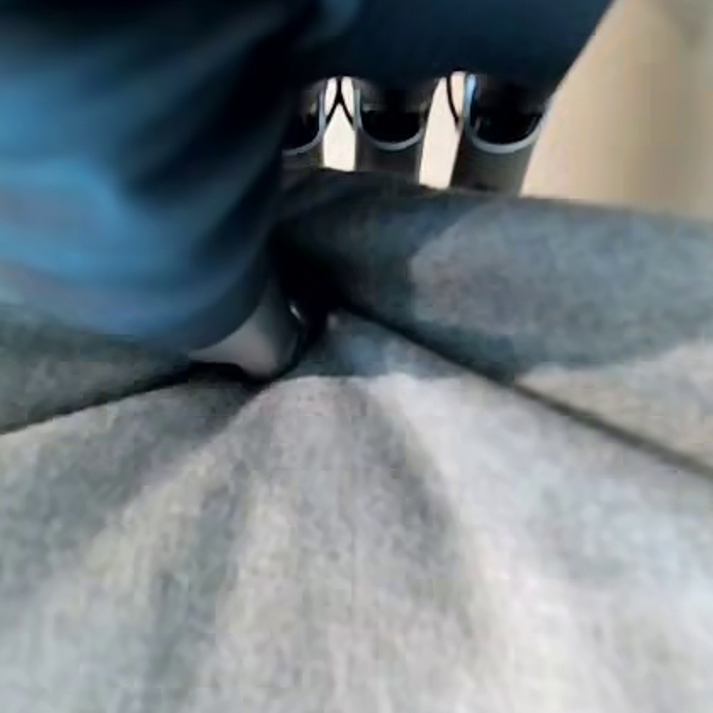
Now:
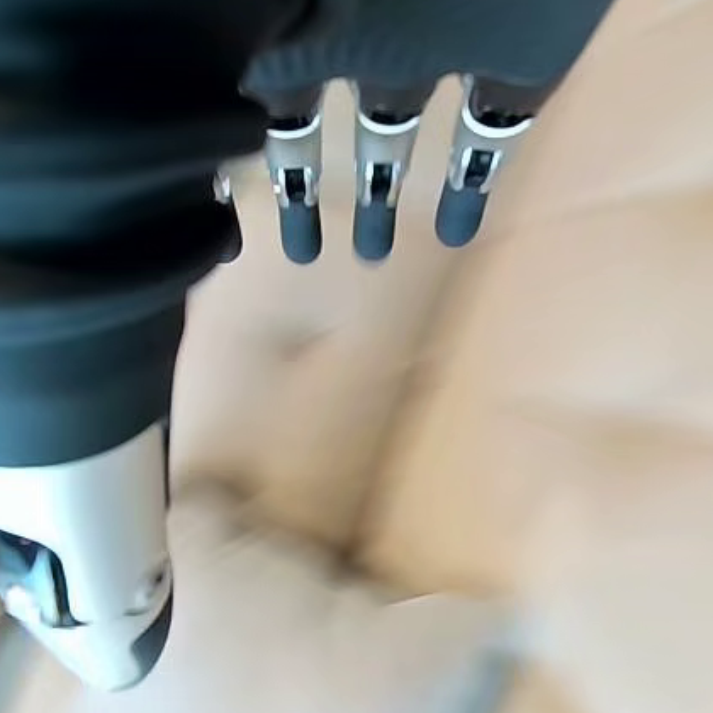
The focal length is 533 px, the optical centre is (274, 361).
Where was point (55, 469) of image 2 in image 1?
moved
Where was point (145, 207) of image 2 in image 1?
on the gripper
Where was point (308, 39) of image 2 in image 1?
on the gripper
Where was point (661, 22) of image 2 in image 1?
out of view
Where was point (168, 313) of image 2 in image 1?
on the gripper
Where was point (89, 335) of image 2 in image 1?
on the gripper
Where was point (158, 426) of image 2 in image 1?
on the gripper
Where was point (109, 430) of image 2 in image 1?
on the gripper
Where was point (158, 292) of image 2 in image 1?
on the gripper
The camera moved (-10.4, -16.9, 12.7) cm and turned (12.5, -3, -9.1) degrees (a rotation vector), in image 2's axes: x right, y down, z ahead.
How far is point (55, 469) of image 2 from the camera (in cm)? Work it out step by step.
In image 1: it moved, so can't triangulate
Estimated depth ≈ 8.2 cm
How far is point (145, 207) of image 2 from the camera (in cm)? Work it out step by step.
In image 1: it moves with the camera, so can't triangulate
Estimated depth ≈ 6.3 cm
